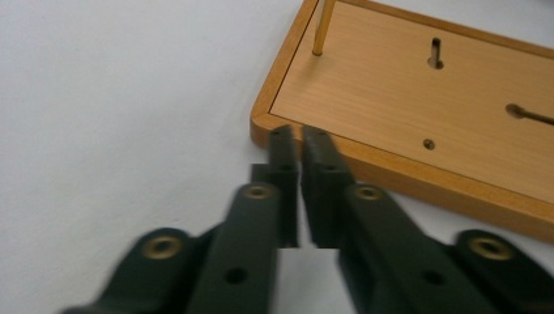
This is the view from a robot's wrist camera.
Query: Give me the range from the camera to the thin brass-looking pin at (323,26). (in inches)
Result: That's 6.2 in.
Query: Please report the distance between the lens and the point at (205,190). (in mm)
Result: The depth is 137 mm.
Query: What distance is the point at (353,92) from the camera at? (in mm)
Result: 160 mm or so.
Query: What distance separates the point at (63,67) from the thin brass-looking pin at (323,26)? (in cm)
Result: About 15.4 cm apart.
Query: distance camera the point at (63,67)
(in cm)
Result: That's 16.7 cm.
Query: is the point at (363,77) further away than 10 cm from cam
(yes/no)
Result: Yes
